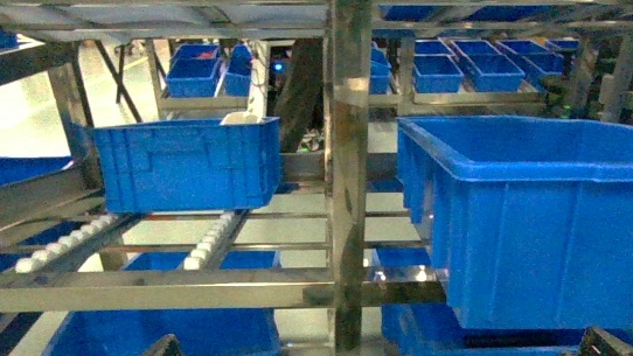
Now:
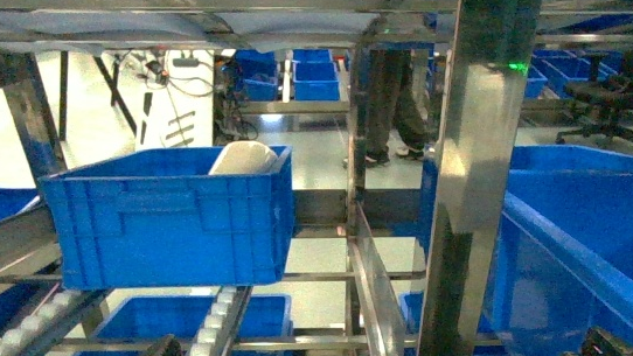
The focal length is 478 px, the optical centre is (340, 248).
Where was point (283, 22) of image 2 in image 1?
[264, 13]
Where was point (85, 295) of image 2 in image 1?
[122, 219]
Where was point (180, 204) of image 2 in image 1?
[192, 146]
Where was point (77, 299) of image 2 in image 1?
[116, 221]
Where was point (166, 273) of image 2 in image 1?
[182, 200]
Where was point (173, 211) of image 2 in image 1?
[187, 152]
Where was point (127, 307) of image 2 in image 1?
[145, 256]
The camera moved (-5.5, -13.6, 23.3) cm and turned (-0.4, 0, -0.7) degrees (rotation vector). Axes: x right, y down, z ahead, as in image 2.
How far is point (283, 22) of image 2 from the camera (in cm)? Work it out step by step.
Same point in image 1: (264, 13)
Lens distortion: small
Without the rotation = (264, 13) rotated by (0.4, 0, 0.7) degrees = (267, 8)
Disparity in x = 267 − 283 = -16 px
Pixels from centre = 267 − 340 = -73 px
Depth = (focal length × move right − pixels from centre × move ahead) / disparity = (478 × (-5.5) − (-73) × 23.3) / (-16) = (-2629 − (-1700.9)) / (-16) = -928.1 / (-16) = 58.0 cm
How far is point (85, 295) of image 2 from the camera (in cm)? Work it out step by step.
Same point in image 1: (122, 219)
Lens distortion: small
Without the rotation = (122, 219) rotated by (0.4, 0, 0.7) degrees = (122, 213)
Disparity in y = 213 − 295 = -82 px
Pixels from centre = 213 − 248 = -35 px
Depth = (focal length × move down − pixels from centre × move ahead) / disparity = (478 × (-13.6) − (-35) × 23.3) / (-82) = (-6500.8 − (-815.5)) / (-82) = -5685.3 / (-82) = 69.3 cm
